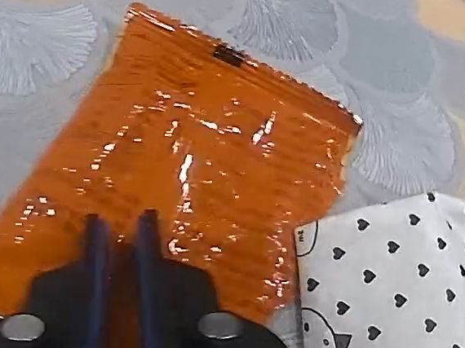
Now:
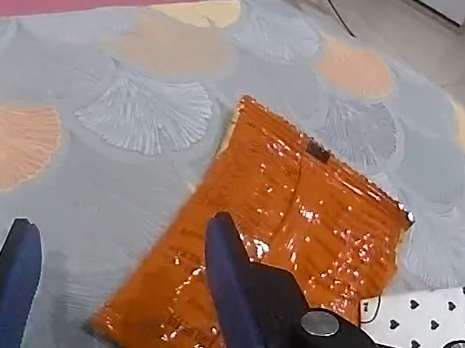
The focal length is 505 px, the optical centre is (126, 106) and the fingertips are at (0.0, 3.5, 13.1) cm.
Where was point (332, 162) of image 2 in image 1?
[247, 65]
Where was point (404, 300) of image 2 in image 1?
[350, 221]
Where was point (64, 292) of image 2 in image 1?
out of view
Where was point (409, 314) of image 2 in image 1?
[358, 238]
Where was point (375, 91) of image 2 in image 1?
out of view
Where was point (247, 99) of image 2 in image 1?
[137, 7]
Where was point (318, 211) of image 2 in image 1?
[226, 126]
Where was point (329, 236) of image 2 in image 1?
[242, 156]
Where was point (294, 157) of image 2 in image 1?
[194, 66]
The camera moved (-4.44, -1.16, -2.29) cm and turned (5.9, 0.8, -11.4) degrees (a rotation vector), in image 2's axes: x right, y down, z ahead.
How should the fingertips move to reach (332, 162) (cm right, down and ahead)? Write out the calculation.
Match in image 1: (247, 65)
Lens distortion: too large to triangulate
Depth ≈ 18.8 cm
Right of the camera ≈ 8.2 cm
Down from the camera ≈ 2.2 cm
From the fingertips = (right, down, depth) − fingertips = (8.2, 2.2, 18.8) − (0.0, 3.5, 13.1) = (8.2, -1.3, 5.7) cm
Would the fingertips close on that exact spot? no
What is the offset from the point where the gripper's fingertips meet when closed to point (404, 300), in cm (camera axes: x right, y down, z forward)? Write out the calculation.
Match in image 1: (350, 221)
Lens distortion: too large to triangulate
Depth ≈ 14.5 cm
Right of the camera ≈ 9.6 cm
Down from the camera ≈ 6.7 cm
From the fingertips = (right, down, depth) − fingertips = (9.6, 6.7, 14.5) − (0.0, 3.5, 13.1) = (9.6, 3.2, 1.4) cm
Would the fingertips close on that exact spot? no
